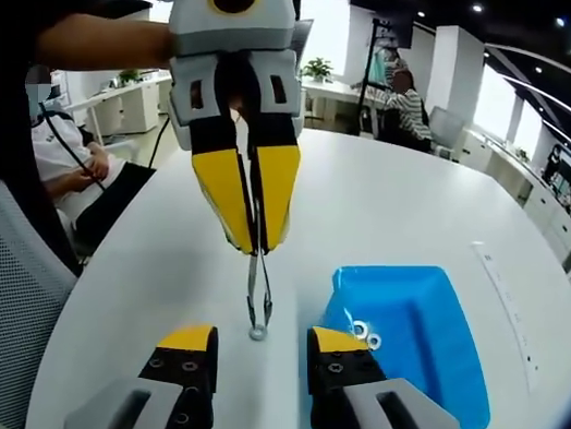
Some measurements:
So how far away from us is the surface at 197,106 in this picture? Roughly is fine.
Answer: About 11 cm.
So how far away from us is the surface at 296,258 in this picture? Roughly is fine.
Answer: About 25 cm.
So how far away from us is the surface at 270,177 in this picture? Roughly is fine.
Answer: About 10 cm.
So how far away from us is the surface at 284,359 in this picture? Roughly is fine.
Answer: About 16 cm.
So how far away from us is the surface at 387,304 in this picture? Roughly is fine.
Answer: About 20 cm.
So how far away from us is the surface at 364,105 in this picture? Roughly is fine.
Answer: About 183 cm.
